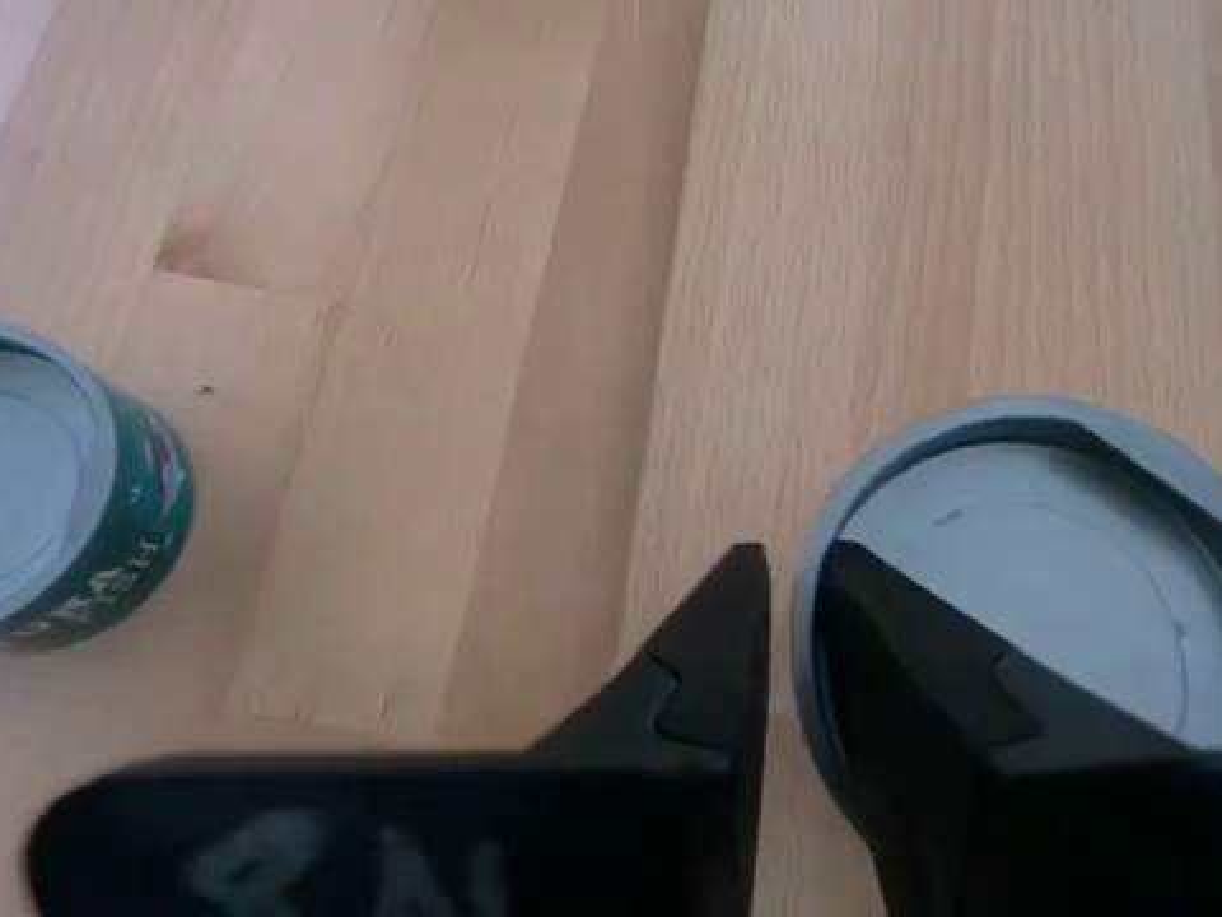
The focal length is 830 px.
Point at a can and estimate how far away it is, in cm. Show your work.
Pixel: (52, 497)
Endpoints: (52, 345), (52, 645)
Apparent span = 645 - 345 = 300 px
Actual span ≈ 6.0 cm
Distance = focal length · actual span / apparent span = 830 · 6.0 / 300 = 16.6 cm
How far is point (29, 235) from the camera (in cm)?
19.8
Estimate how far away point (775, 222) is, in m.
0.17
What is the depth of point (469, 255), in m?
0.20
